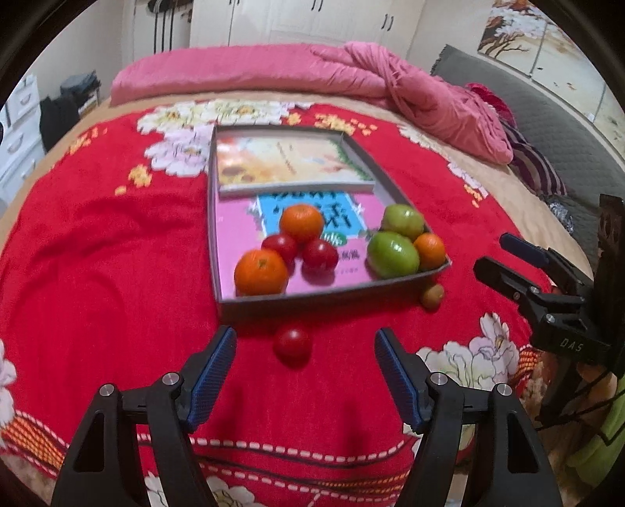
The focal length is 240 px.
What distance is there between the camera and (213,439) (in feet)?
0.396

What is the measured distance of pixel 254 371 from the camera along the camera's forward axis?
157 millimetres

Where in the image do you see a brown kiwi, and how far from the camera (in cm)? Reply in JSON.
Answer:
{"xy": [433, 295], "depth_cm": 21.3}

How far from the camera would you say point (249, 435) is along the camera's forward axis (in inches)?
5.09

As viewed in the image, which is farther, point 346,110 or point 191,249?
point 346,110

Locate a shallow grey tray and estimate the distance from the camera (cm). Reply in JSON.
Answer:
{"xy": [332, 293], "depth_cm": 17.4}

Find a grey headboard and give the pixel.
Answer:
(547, 113)

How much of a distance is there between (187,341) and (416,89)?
78.8 centimetres

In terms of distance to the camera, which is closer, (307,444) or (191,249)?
(307,444)

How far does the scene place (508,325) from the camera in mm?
226

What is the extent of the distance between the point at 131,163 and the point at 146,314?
235mm

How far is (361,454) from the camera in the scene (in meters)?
0.135

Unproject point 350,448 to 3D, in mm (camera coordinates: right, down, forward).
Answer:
(31, 133, 137)

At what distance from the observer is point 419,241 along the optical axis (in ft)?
0.719

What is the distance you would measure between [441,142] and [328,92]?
15.35 inches

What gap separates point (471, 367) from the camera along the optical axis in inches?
7.31

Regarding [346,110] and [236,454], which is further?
[346,110]

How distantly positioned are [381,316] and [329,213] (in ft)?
0.415

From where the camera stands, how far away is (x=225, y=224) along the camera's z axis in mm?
227

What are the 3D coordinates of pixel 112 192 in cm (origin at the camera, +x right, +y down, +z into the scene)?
(-23.5, -8.9, 20.8)
